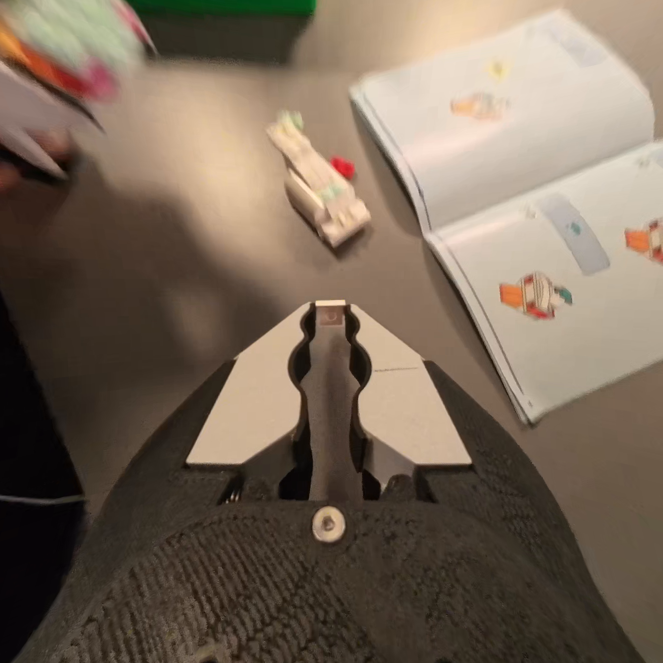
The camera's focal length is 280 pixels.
Question: What distance is there between the spot at pixel x=1, y=547 and the spot at pixel x=628, y=129?
A. 0.481 m
B. 0.979 m
Answer: A. 0.481 m

Question: What distance is there between the spot at pixel x=609, y=15 and the spot at pixel x=400, y=105?
A. 0.180 m
B. 0.122 m
Answer: A. 0.180 m

Question: What distance is there between the spot at pixel x=319, y=403 and the spot at pixel x=53, y=507?
A. 0.861 m
B. 0.214 m
C. 0.429 m
Answer: B. 0.214 m

Question: Depth order question: does the spot at pixel x=53, y=507 come after the spot at pixel x=1, y=547 going away from the camera?
A. Yes
B. No
Answer: A. Yes

Question: What's the distance to the spot at pixel x=319, y=403 from the camera position?
A. 0.166 m
B. 0.114 m
Answer: A. 0.166 m

Question: Hey, which is nearer the camera, the spot at pixel x=410, y=430 or the spot at pixel x=609, y=15?
A. the spot at pixel x=410, y=430
B. the spot at pixel x=609, y=15
Answer: A. the spot at pixel x=410, y=430

Question: What's the distance from my viewpoint to the spot at pixel x=628, y=129?
A. 0.184 m
B. 0.036 m
C. 0.107 m
D. 0.062 m
Answer: A. 0.184 m

Question: What is the depth value of the spot at pixel x=400, y=105?
A. 0.195 m
B. 0.932 m
C. 0.426 m
Answer: A. 0.195 m

